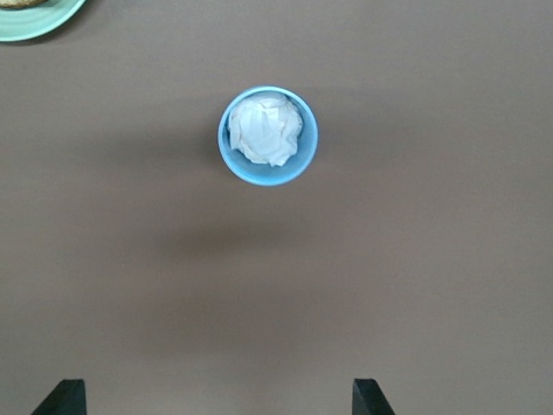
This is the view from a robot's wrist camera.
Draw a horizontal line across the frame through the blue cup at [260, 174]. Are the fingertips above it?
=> No
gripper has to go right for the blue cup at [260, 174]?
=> Yes
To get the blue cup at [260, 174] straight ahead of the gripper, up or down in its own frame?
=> up
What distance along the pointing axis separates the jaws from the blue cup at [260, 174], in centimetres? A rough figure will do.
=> 24
